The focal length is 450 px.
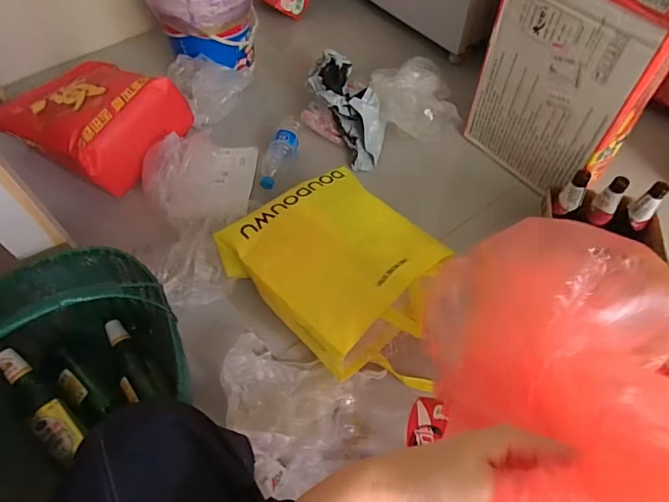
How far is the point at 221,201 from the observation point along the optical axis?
1011mm

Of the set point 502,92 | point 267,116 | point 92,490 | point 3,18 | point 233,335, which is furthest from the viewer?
point 267,116

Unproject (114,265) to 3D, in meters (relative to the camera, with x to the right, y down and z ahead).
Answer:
(-0.376, 0.025, 0.769)

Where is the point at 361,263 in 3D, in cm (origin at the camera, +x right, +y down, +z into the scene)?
(4.5, 2.1, 75.0)

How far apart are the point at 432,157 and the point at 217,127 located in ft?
2.167

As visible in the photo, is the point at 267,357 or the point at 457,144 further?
the point at 457,144

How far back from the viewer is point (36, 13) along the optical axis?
1.241 metres

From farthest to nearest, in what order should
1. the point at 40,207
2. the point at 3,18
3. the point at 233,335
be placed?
1. the point at 3,18
2. the point at 233,335
3. the point at 40,207

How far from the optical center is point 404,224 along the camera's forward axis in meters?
0.827

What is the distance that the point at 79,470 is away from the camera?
316mm

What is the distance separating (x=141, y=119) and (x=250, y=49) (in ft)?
1.396

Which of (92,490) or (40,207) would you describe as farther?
(40,207)

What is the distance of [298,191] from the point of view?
33.63 inches

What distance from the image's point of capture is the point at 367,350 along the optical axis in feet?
2.730

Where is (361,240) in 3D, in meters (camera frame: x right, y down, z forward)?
(0.047, -0.017, 0.779)

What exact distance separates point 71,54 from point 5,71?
197 millimetres

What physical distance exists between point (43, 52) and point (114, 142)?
597mm

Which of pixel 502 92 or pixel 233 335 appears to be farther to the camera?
pixel 502 92

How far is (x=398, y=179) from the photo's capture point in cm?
146.3

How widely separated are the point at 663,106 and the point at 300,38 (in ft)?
3.531

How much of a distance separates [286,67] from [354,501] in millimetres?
1487

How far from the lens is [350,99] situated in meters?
1.061

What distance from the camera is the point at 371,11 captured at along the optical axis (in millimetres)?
1437
